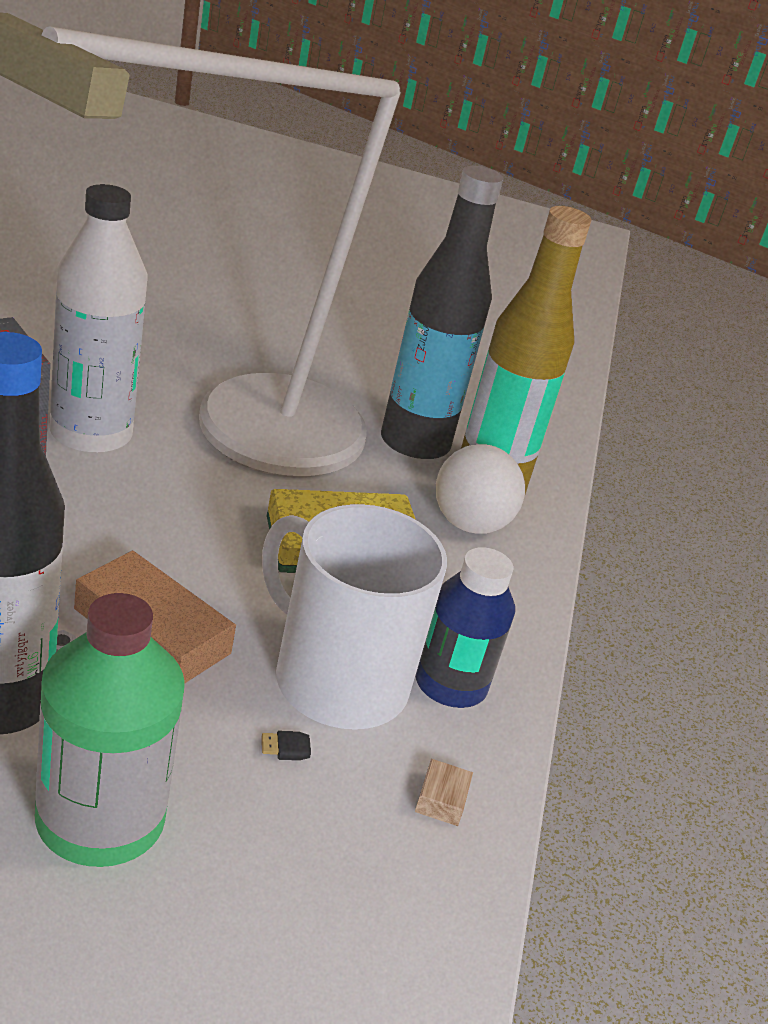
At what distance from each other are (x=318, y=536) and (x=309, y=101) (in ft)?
11.47

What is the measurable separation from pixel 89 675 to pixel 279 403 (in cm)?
45.4

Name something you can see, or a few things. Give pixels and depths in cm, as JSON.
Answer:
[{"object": "box", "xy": [172, 611], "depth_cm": 77.1}]

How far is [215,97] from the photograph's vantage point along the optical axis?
3.84 meters

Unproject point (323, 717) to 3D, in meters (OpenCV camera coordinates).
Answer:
(-0.036, 0.124, 0.753)

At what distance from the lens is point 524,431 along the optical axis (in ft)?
3.10

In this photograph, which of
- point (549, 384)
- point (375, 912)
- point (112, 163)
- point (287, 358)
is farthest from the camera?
point (112, 163)

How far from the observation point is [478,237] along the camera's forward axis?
3.017ft

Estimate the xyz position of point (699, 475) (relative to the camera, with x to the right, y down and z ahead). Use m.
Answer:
(0.651, -0.075, 2.582)

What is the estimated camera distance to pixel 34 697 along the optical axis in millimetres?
697

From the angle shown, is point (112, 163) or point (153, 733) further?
point (112, 163)

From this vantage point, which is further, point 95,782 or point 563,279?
point 563,279

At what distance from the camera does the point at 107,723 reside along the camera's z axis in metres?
0.58

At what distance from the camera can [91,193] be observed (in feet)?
2.76

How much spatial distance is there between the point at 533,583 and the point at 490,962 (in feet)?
1.07

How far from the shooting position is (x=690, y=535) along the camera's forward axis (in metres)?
2.39

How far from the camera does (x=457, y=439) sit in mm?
1050

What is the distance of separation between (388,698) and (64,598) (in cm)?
22.0
